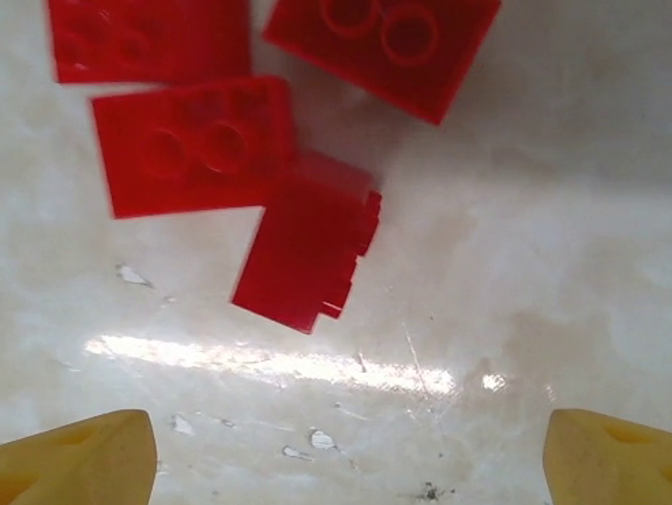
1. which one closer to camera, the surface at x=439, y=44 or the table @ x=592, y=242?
The surface at x=439, y=44.
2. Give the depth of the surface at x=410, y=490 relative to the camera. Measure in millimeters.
182 millimeters.
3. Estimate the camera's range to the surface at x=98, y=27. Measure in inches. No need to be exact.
5 inches.
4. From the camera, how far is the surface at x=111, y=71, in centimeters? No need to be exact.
14 centimeters.
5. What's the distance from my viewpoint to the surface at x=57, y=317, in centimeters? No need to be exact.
18 centimeters.
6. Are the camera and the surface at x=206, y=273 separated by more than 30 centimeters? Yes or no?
No.
